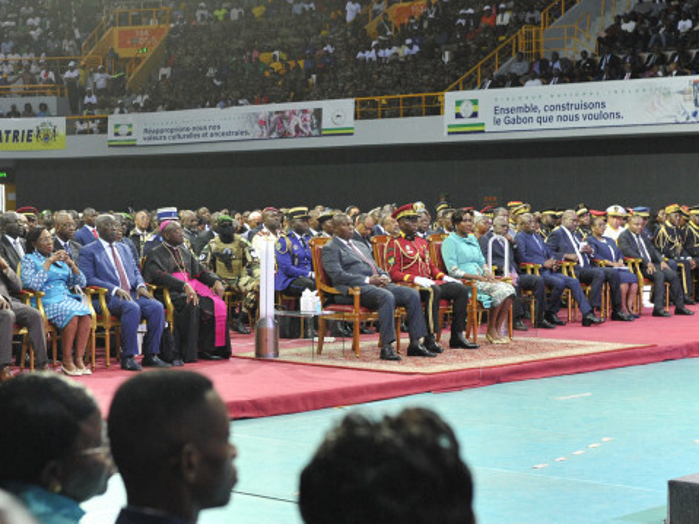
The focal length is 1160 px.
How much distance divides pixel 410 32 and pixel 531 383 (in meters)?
18.0

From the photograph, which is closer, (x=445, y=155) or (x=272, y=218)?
(x=272, y=218)

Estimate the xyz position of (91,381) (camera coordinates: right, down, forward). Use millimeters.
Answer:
(-1920, 890, 8560)

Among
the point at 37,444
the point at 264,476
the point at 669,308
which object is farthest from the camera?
the point at 669,308

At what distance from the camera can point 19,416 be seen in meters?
1.81

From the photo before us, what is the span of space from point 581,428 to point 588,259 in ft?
23.7

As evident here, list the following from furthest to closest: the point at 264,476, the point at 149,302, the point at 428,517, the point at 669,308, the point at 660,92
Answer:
the point at 660,92, the point at 669,308, the point at 149,302, the point at 264,476, the point at 428,517

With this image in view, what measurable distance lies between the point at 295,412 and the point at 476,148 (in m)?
17.7

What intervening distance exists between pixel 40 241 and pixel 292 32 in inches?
799

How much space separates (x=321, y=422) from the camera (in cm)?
756

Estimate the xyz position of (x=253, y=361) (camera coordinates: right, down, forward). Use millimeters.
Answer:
(-830, 855, 9947)

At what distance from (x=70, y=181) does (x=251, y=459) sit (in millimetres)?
25816

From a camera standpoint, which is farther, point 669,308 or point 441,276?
point 669,308

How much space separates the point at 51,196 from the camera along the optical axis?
31.2 metres

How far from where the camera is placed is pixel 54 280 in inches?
355

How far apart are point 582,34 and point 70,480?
23.4 meters

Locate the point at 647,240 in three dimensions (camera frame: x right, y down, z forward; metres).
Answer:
(3.90, -0.29, 15.22)

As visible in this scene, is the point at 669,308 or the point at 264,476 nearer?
the point at 264,476

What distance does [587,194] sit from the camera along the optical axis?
941 inches

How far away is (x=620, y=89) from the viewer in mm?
20717

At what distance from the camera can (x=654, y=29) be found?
22.0m

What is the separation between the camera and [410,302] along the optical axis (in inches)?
399

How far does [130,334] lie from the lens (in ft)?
30.5
